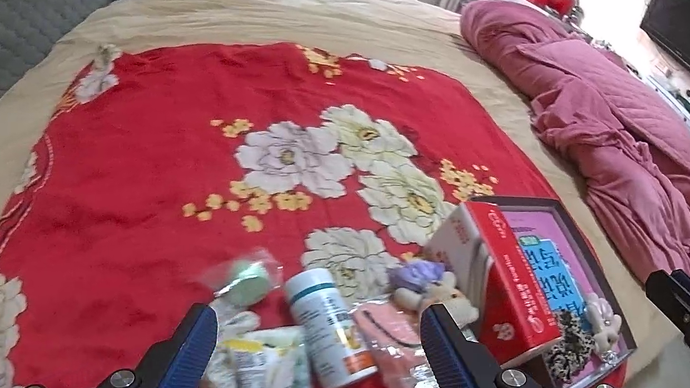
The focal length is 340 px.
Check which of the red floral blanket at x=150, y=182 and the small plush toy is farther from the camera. The red floral blanket
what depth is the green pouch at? About 0.287 m
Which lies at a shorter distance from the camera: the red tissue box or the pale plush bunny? The red tissue box
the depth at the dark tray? About 0.502 m
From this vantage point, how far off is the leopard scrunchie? About 0.323 m
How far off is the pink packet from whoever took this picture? About 0.287 m
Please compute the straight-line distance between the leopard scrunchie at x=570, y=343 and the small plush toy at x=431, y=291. About 0.224 m
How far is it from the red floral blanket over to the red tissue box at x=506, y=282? About 0.412 m
